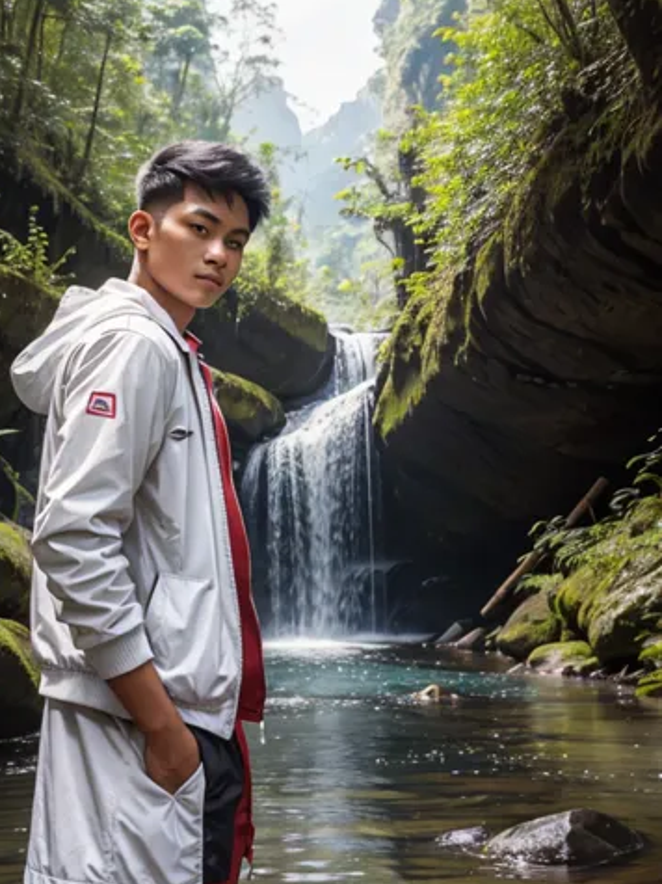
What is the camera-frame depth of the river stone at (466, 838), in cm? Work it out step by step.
Edges: (435, 841), (489, 835)
Actual span parallel to the image plane ≈ 23.8 cm
Apparent span = √((489 - 435)² + (841 - 835)²) = 54 px
Focal length ≈ 930 px
Depth = focal length × actual span / apparent span = 930 × 23.8 / 54 = 409.9 cm
